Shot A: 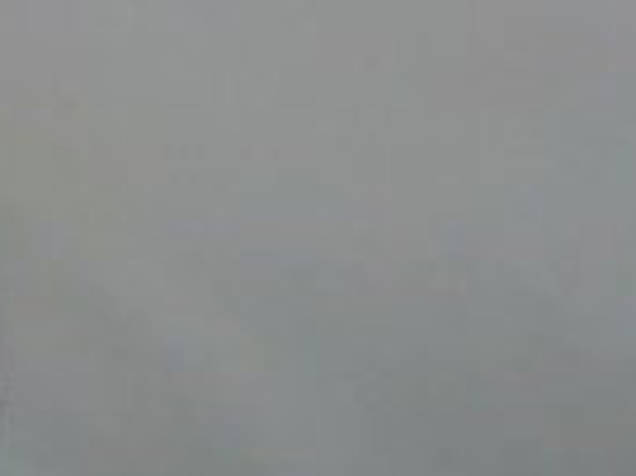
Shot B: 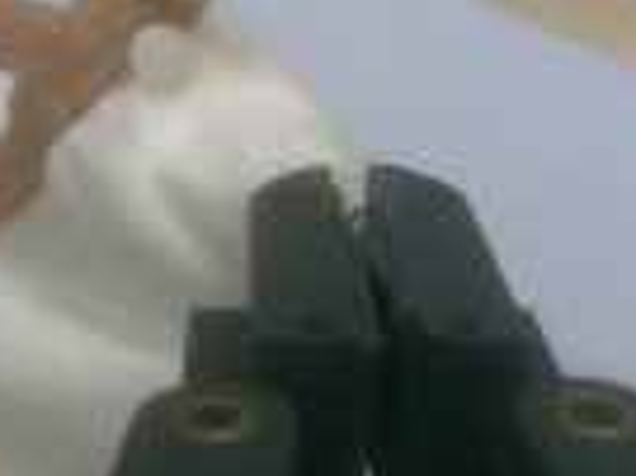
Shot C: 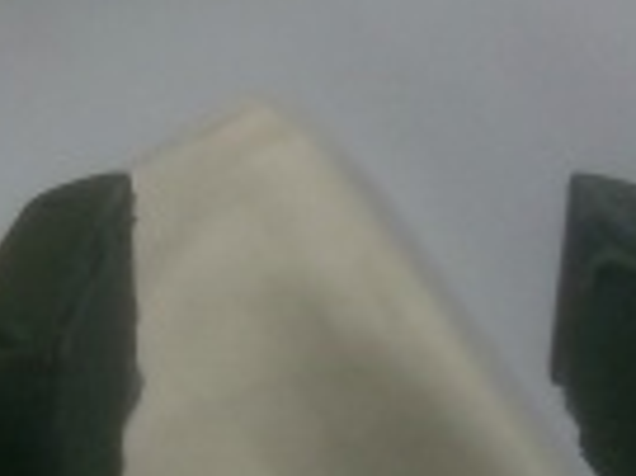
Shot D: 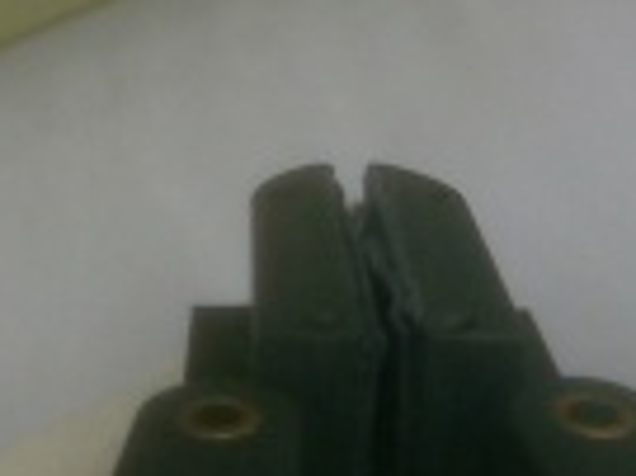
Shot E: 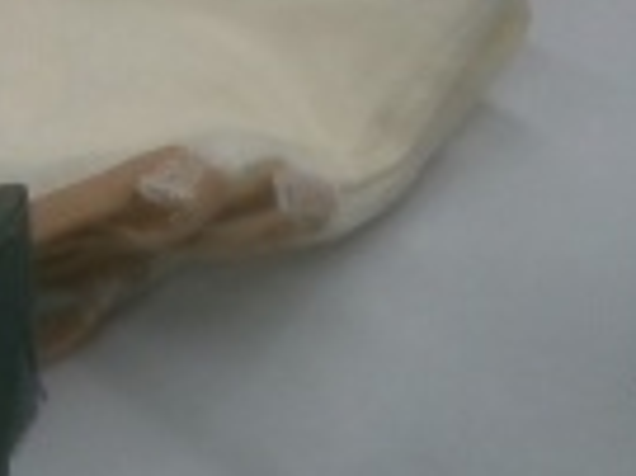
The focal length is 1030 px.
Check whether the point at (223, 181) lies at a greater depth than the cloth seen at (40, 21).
No.

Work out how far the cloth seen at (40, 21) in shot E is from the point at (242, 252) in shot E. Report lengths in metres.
Measured in 3D, the distance from the cloth seen at (40, 21) in shot E to the point at (242, 252) in shot E is 0.080 m.

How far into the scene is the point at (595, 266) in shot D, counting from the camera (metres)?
Measured from the camera, the point at (595, 266) in shot D is 0.161 m away.

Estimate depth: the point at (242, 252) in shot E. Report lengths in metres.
The camera sees the point at (242, 252) in shot E at a depth of 0.176 m.

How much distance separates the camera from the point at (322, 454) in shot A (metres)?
The z-distance from the camera to the point at (322, 454) in shot A is 0.172 m.

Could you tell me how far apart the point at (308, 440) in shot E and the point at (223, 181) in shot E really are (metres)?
The distance from the point at (308, 440) in shot E to the point at (223, 181) in shot E is 0.043 m.

